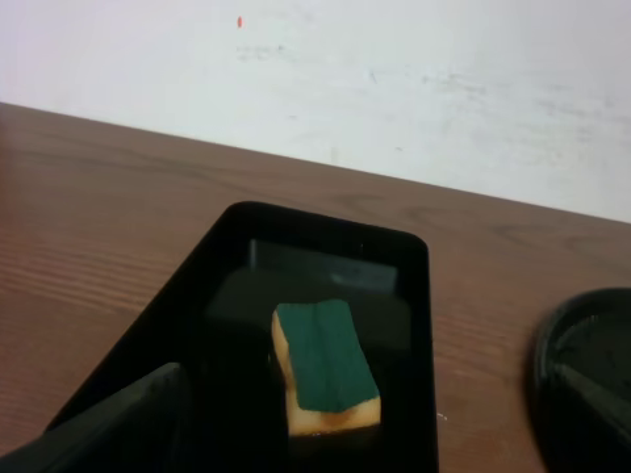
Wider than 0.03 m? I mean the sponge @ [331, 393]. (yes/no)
Yes

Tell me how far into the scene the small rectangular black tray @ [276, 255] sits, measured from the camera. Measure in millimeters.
Close to 403 mm.

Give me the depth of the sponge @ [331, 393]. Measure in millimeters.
Looks like 253 mm.

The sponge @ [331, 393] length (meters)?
About 0.087 m.

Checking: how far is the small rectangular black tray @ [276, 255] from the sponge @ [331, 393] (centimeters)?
Around 18.0 cm.

